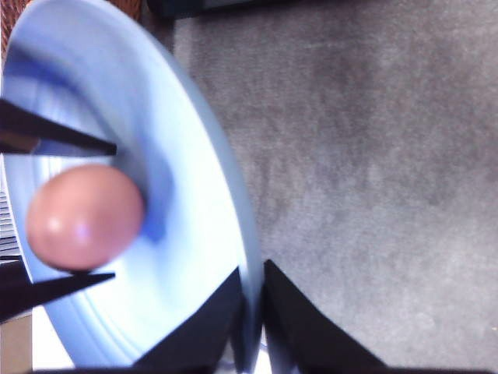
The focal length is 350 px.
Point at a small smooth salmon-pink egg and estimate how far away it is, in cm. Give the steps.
Position in the image: (85, 214)
Endpoints: (56, 175), (111, 259)
Apparent size = √((111 - 56)² + (259 - 175)²) = 100 px
Real size ≈ 4.3 cm
Depth = focal length × real size / apparent size = 350 × 4.3 / 100 = 15.1 cm
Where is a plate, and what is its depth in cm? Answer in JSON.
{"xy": [83, 68], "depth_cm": 15.4}
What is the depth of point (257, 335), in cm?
9.5
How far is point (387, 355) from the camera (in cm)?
18.1
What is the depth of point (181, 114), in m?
0.125
